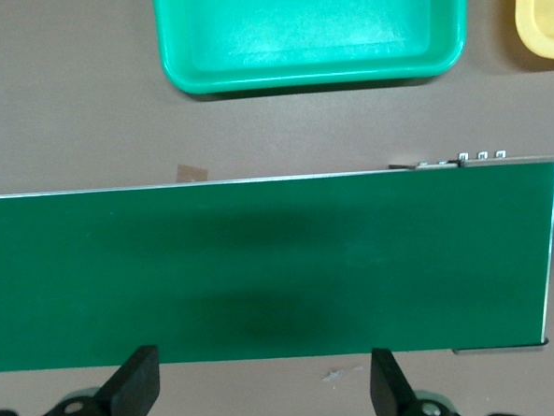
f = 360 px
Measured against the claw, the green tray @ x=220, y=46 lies left.
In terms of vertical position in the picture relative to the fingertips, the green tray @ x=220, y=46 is further up.
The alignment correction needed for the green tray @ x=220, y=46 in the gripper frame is 5.1 cm to the left and 20.0 cm up.
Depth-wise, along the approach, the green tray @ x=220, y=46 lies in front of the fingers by 18.0 cm.
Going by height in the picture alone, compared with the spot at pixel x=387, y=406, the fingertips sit higher.
